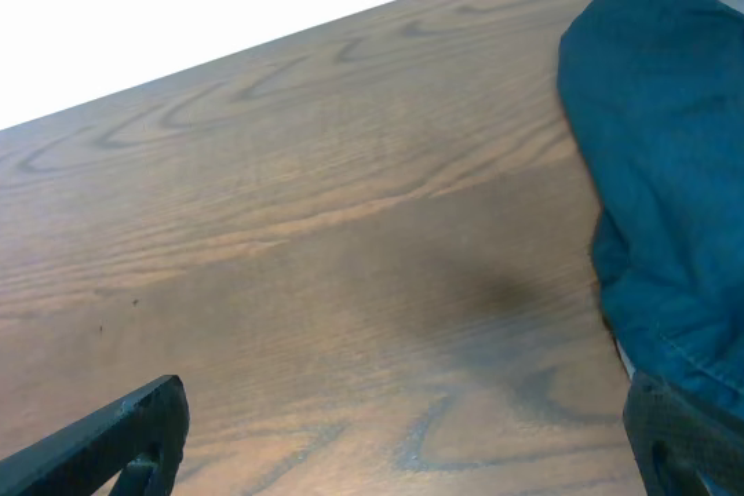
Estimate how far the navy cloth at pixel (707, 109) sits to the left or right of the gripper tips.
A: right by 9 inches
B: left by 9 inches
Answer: A
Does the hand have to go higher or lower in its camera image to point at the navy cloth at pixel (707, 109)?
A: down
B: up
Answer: B
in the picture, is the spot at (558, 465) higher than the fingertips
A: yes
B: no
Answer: B
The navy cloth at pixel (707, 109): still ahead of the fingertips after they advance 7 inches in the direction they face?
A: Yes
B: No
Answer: A
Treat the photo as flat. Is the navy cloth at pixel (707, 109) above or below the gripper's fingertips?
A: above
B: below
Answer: A
